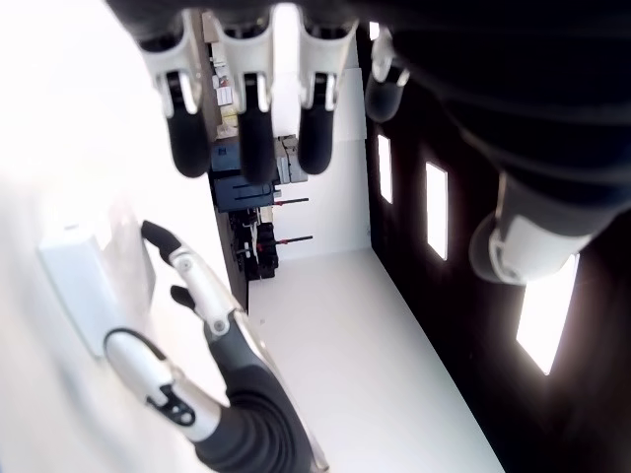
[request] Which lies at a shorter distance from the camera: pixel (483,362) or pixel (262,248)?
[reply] pixel (483,362)
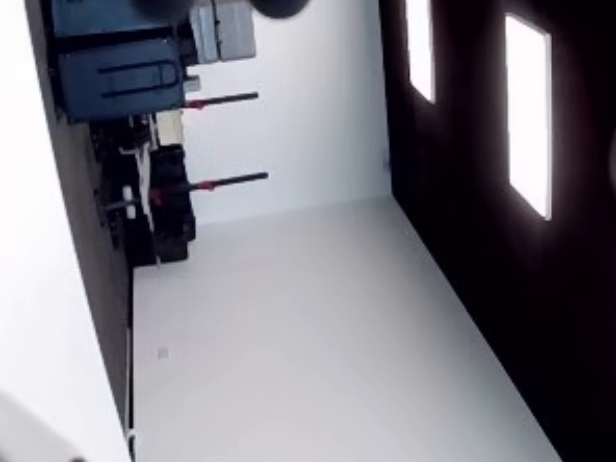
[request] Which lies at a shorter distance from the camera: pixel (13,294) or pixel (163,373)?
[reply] pixel (13,294)
